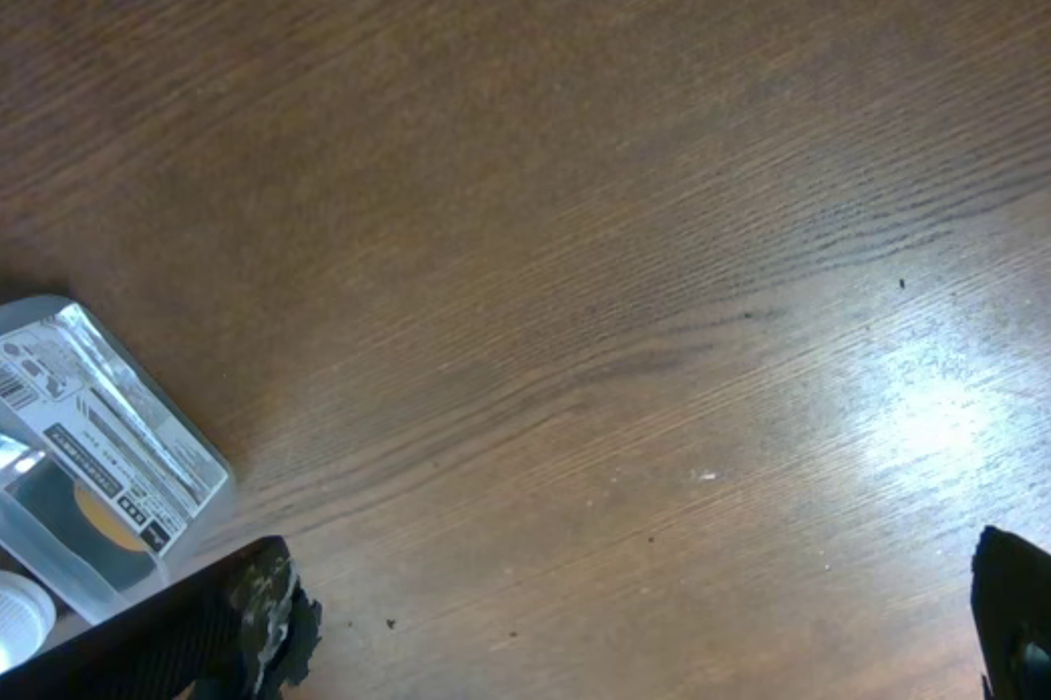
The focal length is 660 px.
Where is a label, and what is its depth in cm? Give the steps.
Location: (49, 367)
Edge pixels: (16, 330), (193, 517)
Apparent span = sqrt((193 - 16)^2 + (517 - 330)^2) = 257 px
True span: about 9.0 cm
Distance = focal length * true span / apparent span = 660 * 9.0 / 257 = 23.1 cm
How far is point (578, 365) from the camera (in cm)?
28.8
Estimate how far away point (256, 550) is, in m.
0.085
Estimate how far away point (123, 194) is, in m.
0.251
